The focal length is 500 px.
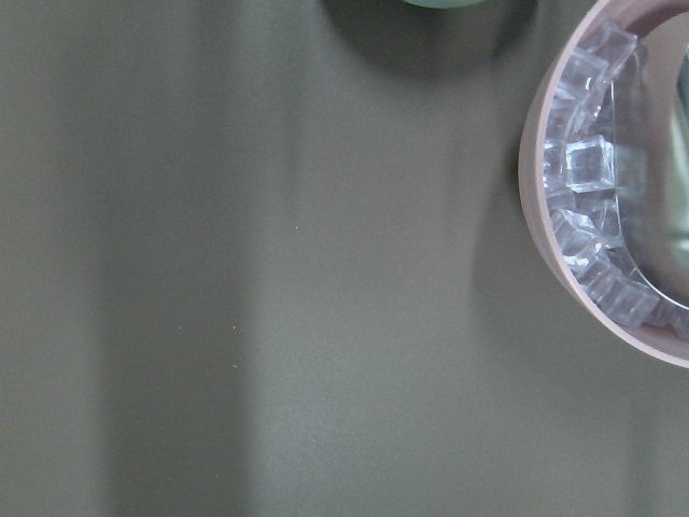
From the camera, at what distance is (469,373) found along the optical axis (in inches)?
12.86

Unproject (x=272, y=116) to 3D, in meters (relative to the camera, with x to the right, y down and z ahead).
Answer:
(-0.045, -0.086, 0.307)

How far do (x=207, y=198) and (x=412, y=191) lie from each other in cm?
12.9

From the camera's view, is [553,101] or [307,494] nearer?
[553,101]

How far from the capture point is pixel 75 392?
316 mm

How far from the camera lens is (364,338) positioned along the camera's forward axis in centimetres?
32.2

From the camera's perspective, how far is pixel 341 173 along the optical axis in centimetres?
31.2

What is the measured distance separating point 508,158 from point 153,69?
22.6cm

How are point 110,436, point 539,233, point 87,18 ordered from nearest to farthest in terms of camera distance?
point 539,233 → point 87,18 → point 110,436

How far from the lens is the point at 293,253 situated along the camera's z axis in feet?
1.034

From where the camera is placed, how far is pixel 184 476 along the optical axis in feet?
1.061

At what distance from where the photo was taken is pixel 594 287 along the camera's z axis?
253mm

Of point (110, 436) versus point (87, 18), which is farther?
point (110, 436)

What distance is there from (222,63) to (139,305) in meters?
0.159

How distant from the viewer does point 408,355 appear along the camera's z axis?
0.324 metres

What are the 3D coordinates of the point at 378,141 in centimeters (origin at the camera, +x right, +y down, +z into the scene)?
(2.0, -7.2, 31.1)

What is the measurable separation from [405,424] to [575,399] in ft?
0.377

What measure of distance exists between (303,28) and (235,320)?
185 millimetres

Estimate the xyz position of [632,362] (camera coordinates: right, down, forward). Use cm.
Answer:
(19.1, 7.0, 33.1)

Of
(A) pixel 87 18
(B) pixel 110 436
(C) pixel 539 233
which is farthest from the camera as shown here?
(B) pixel 110 436

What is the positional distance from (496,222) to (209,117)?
7.54 inches

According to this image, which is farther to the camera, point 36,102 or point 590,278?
point 36,102

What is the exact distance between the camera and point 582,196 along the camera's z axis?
258 millimetres
